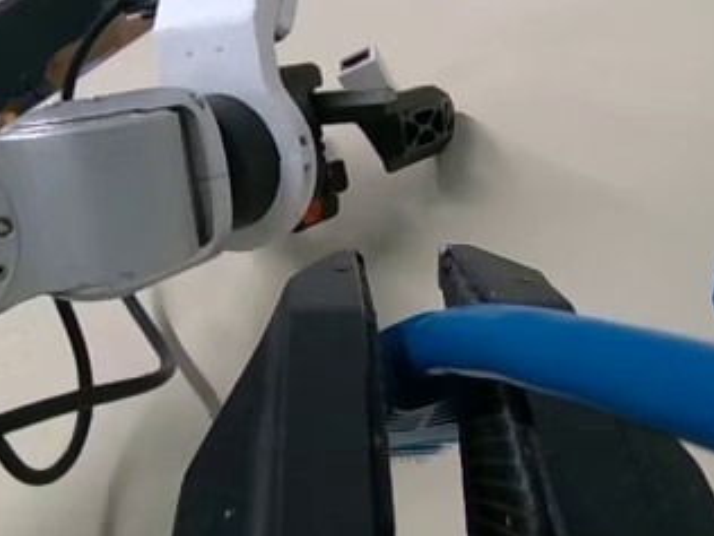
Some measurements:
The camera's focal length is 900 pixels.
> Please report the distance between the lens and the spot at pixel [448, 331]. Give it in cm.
about 7.4 centimetres
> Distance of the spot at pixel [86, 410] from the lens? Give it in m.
about 0.327 metres
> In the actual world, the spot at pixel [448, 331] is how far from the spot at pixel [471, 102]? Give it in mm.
about 311 millimetres
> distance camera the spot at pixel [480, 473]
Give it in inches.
about 3.1 inches
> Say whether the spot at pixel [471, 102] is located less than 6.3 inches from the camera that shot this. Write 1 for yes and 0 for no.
0
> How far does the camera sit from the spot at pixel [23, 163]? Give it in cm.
about 23.1 centimetres
